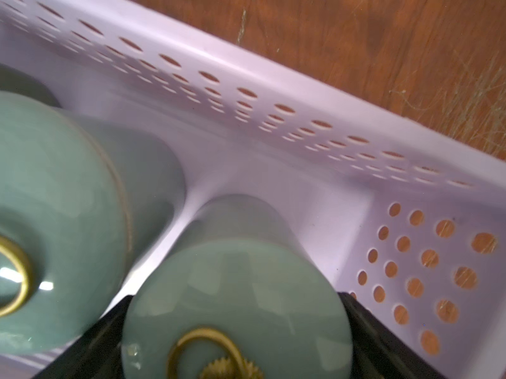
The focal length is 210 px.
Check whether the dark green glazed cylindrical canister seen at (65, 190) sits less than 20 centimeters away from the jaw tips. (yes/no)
Yes
